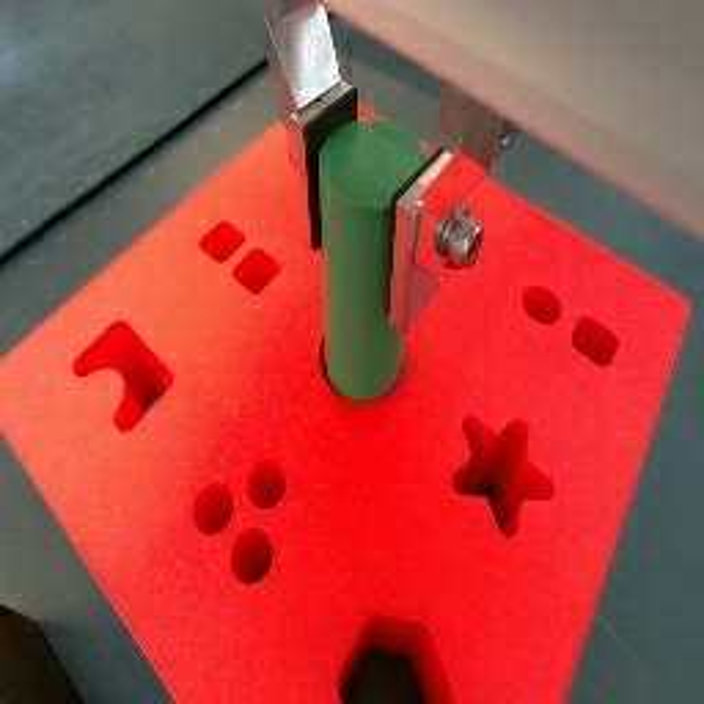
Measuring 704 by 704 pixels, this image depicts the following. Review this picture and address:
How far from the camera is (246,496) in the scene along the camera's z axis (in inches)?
6.13

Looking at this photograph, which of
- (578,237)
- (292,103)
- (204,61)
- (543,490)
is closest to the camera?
(292,103)

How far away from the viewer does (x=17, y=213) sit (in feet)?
0.886

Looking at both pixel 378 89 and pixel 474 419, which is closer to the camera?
pixel 474 419

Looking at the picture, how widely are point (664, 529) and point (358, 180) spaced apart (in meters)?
0.194

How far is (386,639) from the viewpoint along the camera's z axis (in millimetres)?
149

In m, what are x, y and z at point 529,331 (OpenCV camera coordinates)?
(0.082, -0.007, 0.189)

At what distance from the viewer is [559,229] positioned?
21.9 cm

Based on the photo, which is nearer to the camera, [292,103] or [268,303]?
[292,103]

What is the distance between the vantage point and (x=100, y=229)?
281 millimetres

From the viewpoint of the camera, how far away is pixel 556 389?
0.176m

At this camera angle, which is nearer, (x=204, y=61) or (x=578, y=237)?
(x=578, y=237)

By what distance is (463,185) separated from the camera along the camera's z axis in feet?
0.363

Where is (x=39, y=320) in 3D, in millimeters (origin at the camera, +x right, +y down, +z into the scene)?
(-178, -14, 248)

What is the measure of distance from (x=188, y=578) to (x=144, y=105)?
275 mm

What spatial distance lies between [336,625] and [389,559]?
24mm

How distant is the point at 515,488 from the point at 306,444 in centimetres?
8.6

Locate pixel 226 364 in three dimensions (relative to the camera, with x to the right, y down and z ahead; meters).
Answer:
(-0.049, 0.004, 0.181)

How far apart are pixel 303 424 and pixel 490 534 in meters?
0.075

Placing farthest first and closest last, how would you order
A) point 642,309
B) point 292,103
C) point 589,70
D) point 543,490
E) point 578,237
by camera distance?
point 578,237 > point 642,309 > point 543,490 > point 292,103 > point 589,70

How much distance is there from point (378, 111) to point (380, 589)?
0.928 ft

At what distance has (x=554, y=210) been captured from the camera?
29.8cm

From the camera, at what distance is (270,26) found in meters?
0.114
